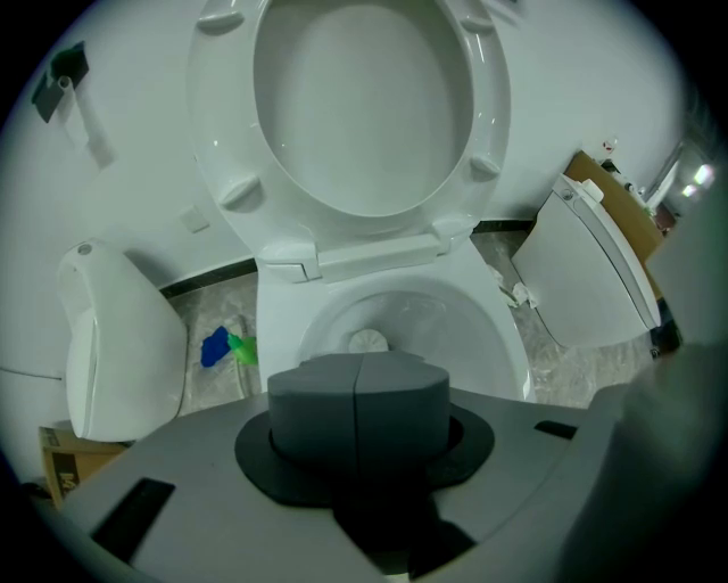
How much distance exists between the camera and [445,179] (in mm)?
166

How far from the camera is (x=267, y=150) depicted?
114 mm

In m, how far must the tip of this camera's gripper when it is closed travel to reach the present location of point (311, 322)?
0.14

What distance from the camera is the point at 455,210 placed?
0.22 metres

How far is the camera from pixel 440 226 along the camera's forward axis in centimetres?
23.2

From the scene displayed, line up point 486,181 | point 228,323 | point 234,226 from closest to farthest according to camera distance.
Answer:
point 234,226
point 486,181
point 228,323

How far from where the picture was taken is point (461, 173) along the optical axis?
17.3 cm

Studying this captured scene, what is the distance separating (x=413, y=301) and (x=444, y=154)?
0.25 meters

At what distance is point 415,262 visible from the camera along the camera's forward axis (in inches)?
9.96

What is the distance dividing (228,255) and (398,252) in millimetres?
742

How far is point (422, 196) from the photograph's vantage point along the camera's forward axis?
19.2 centimetres

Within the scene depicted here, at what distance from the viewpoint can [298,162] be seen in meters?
0.16

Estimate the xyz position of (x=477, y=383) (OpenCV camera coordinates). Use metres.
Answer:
(0.191, 0.150, 0.237)

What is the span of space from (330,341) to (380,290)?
13.8 centimetres

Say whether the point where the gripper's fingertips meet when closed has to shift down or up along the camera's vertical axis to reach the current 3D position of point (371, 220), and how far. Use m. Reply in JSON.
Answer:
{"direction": "up", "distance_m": 0.137}

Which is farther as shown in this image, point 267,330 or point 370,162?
point 267,330

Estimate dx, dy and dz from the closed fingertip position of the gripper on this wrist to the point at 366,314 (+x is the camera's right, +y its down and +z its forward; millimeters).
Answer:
(1, -8, 251)

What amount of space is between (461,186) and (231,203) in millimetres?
276

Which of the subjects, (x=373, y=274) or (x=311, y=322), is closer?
(x=311, y=322)

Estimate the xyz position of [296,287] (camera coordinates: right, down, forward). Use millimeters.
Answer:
(-98, -9, 243)

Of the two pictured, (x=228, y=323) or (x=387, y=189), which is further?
(x=228, y=323)

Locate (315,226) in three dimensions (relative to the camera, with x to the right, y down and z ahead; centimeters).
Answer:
(-5.6, -8.1, 19.3)

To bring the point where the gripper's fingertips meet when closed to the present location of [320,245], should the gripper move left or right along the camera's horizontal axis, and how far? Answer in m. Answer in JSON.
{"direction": "left", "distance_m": 0.065}

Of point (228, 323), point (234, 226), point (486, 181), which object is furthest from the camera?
point (228, 323)

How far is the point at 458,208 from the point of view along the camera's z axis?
21.7cm

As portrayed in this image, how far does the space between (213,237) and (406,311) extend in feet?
2.41

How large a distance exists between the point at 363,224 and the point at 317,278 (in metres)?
0.10
